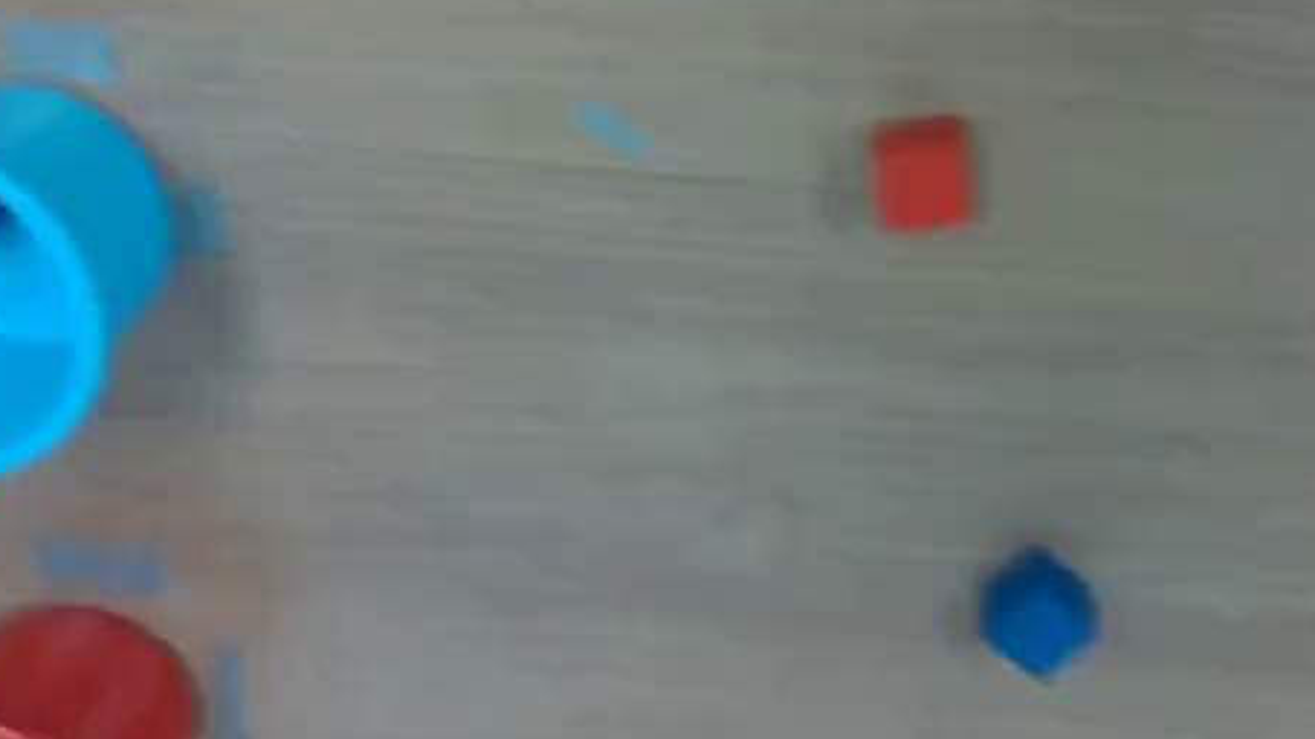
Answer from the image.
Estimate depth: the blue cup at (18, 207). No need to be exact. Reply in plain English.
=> The blue cup at (18, 207) lies at roughly 45 centimeters from the camera.
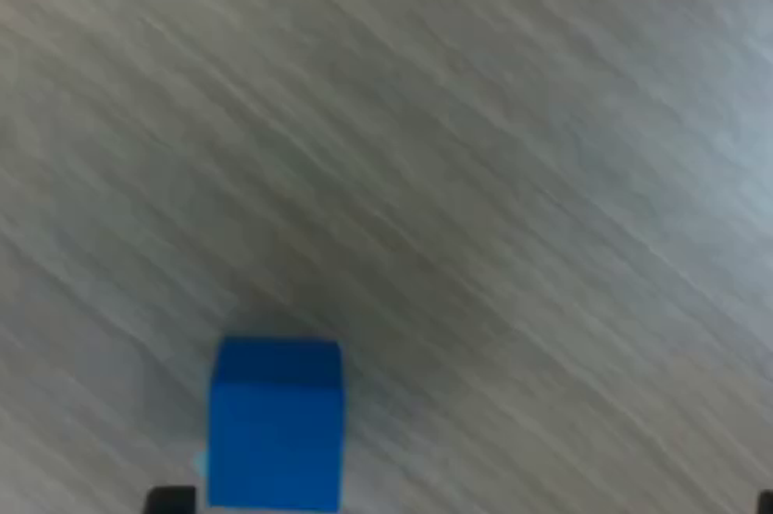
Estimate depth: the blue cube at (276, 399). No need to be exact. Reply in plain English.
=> The blue cube at (276, 399) lies at roughly 18 centimeters from the camera.
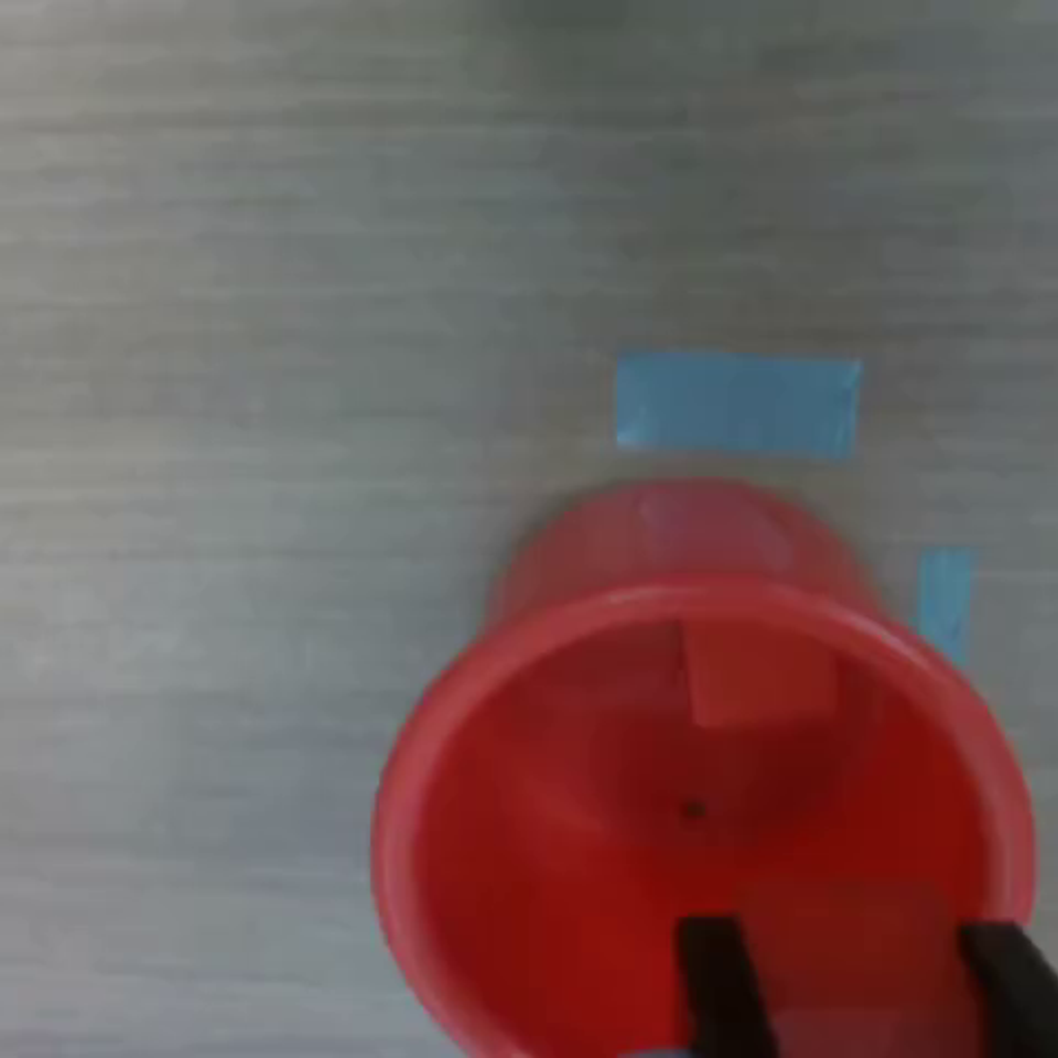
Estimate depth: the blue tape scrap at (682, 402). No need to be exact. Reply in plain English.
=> The blue tape scrap at (682, 402) lies at roughly 25 centimeters from the camera.
